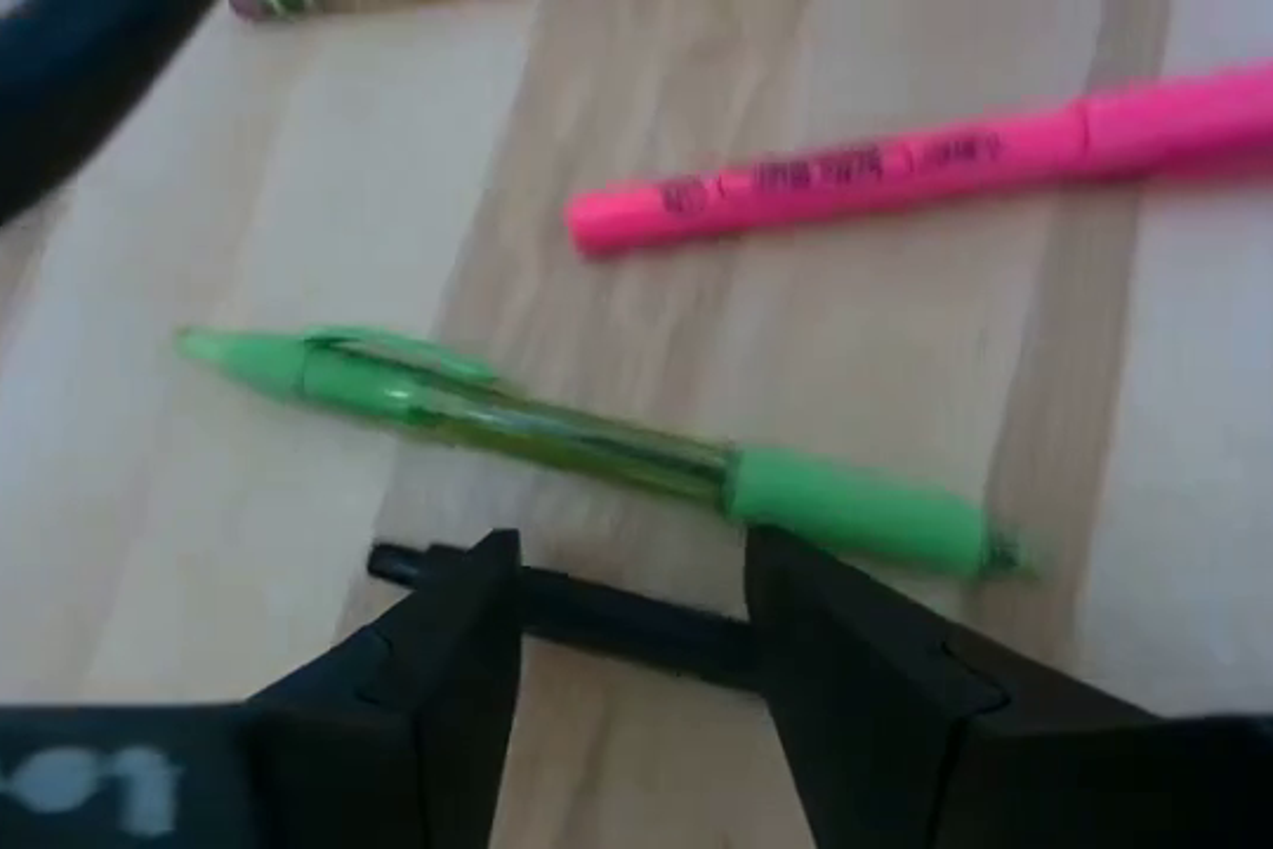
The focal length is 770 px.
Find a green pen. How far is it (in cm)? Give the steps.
Location: (592, 442)
Opposite edges: (199, 327), (1012, 552)
Size in the image = sqrt((1012 - 199)^2 + (552 - 327)^2) = 844 px
Real size: about 13.9 cm
Distance = focal length * real size / size in the image = 770 * 13.9 / 844 = 12.7 cm
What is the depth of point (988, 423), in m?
0.11
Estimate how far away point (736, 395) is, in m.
0.12
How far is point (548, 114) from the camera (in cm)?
13.5
